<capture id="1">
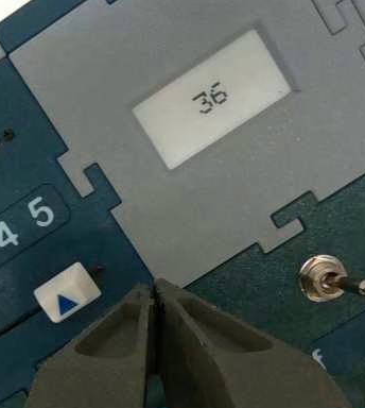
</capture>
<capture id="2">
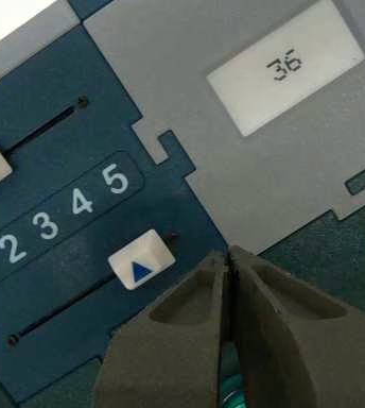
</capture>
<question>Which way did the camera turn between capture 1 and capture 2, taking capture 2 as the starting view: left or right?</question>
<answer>Right.</answer>
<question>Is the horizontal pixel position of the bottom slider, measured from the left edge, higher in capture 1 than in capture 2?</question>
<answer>No.</answer>
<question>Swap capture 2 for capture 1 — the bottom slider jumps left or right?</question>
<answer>Left.</answer>
